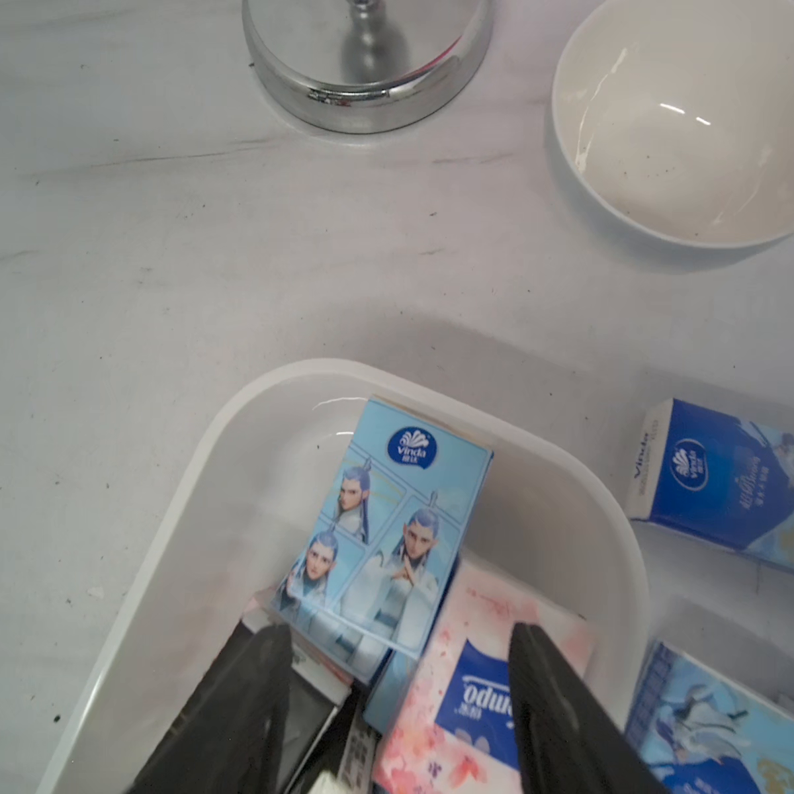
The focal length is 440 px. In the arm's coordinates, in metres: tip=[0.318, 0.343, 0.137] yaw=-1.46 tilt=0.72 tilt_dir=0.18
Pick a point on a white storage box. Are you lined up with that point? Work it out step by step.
White storage box: at (239, 464)
Going straight down, the gripper lands at: (414, 601)
Gap right in the picture ≈ -0.075 m
Gap up in the picture ≈ 0.047 m
Picture right, in the arm's axes = (cos(yaw), sin(yaw)) = (cos(-1.46), sin(-1.46)) = (0.111, -0.994)
Picture up, in the arm's axes = (-sin(yaw), cos(yaw)) = (0.994, 0.111)
Move = gap right × picture right + gap up × picture up = -0.075 × (0.111, -0.994) + 0.047 × (0.994, 0.111) = (0.038, 0.080) m
Target = tip + move = (0.318, 0.343) + (0.038, 0.080) = (0.356, 0.423) m
Distance to move = √(0.038² + 0.080²) = 0.089 m
Lined up (within 0.02 m)? 0.089 ≥ 0.02, so no
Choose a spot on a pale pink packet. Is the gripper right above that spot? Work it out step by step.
Pale pink packet: at (459, 690)
Going straight down, the gripper lands at: (414, 601)
Gap right in the picture ≈ 0.015 m
Gap up in the picture ≈ -0.026 m
Picture right, in the arm's axes = (cos(yaw), sin(yaw)) = (cos(-1.46), sin(-1.46)) = (0.111, -0.994)
Picture up, in the arm's axes = (-sin(yaw), cos(yaw)) = (0.994, 0.111)
Move = gap right × picture right + gap up × picture up = 0.015 × (0.111, -0.994) + (-0.026) × (0.994, 0.111) = (-0.024, -0.018) m
Target = tip + move = (0.318, 0.343) + (-0.024, -0.018) = (0.294, 0.325) m
Distance to move = √((-0.024)² + (-0.018)²) = 0.030 m
Lined up (within 0.02 m)? 0.030 ≥ 0.02, so no
